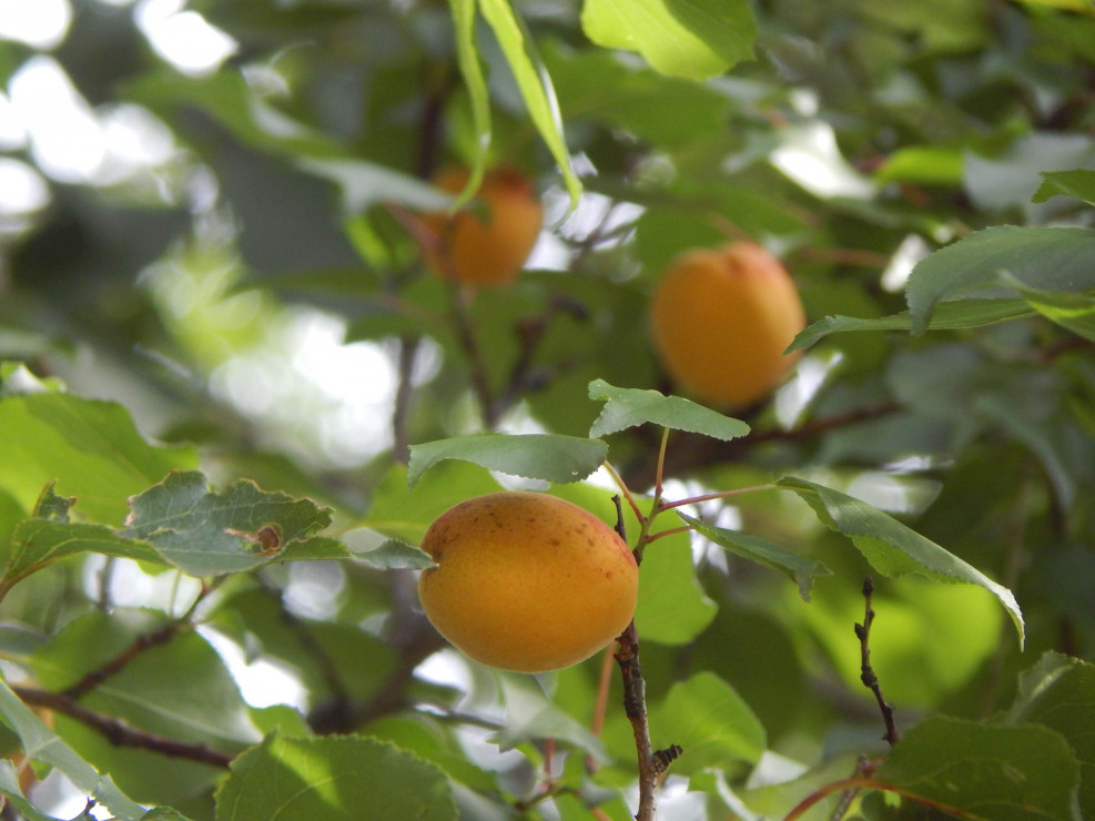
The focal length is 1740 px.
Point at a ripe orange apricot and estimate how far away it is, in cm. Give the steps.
Pixel: (527, 581)
Edges: (423, 570), (636, 599)
Span in pixels = √((636 − 423)² + (599 − 570)²) = 215 px
Physical span ≈ 4.2 cm
Distance from the camera = focal length × physical span / span in pixels = 1740 × 4.2 / 215 = 34.0 cm
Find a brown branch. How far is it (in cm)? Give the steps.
Pixel: (122, 729)
Edges: (13, 689), (226, 767)
Span in pixels = √((226 − 13)² + (767 − 689)²) = 227 px
Physical span ≈ 5.4 cm
Distance from the camera = focal length × physical span / span in pixels = 1740 × 5.4 / 227 = 41.4 cm
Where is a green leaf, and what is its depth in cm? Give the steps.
Pixel: (895, 543)
Edges: (780, 480), (1022, 614)
Span in pixels = √((1022 − 780)² + (614 − 480)²) = 277 px
Physical span ≈ 5.3 cm
Distance from the camera = focal length × physical span / span in pixels = 1740 × 5.3 / 277 = 33.3 cm
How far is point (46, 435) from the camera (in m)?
0.415
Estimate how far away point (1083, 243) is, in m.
0.336
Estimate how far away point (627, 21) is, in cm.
38.7
